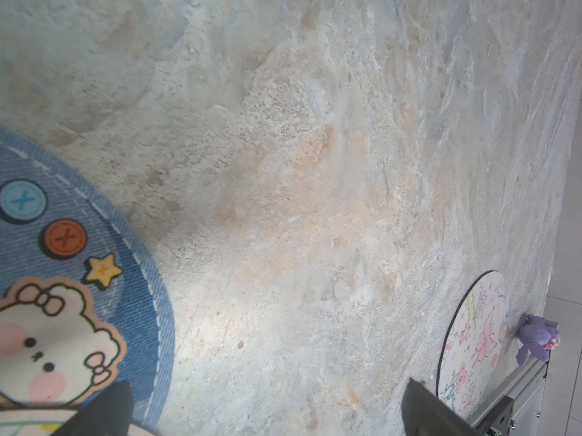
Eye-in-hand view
1. Please say if the blue denim coaster at <2, 247> is on the left or right of the tool.
Left
2. Would moving the gripper 0.01 m in its pointing direction leave it still before the blue denim coaster at <2, 247>? Answer yes or no.
Yes
